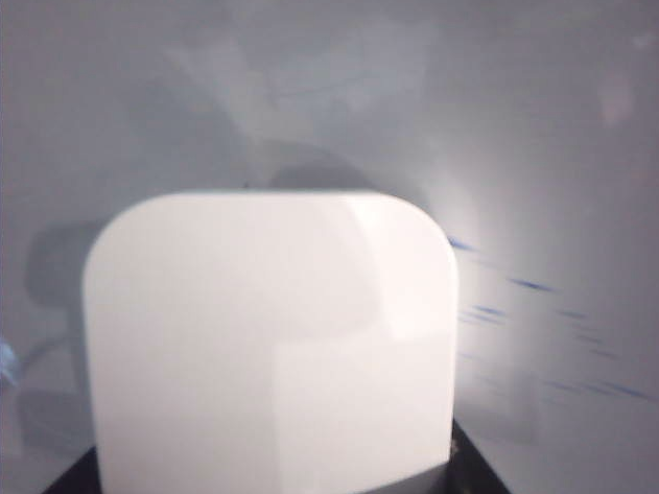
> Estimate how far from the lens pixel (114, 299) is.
7.3 centimetres
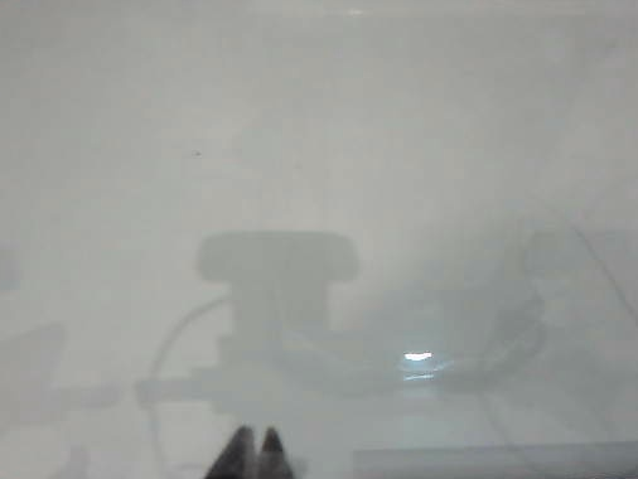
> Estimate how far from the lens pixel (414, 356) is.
35.4 centimetres
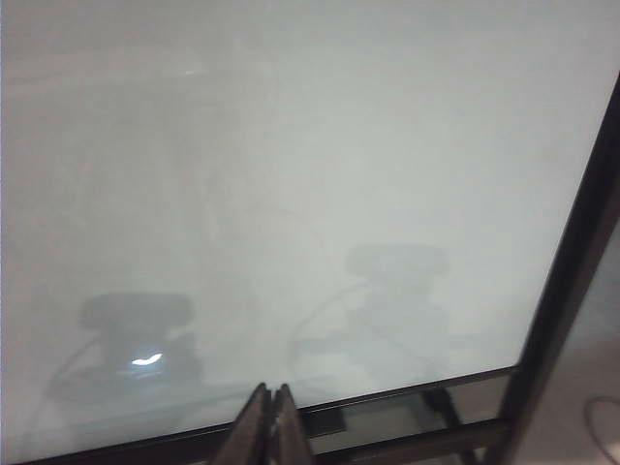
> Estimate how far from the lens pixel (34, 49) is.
23.8 centimetres
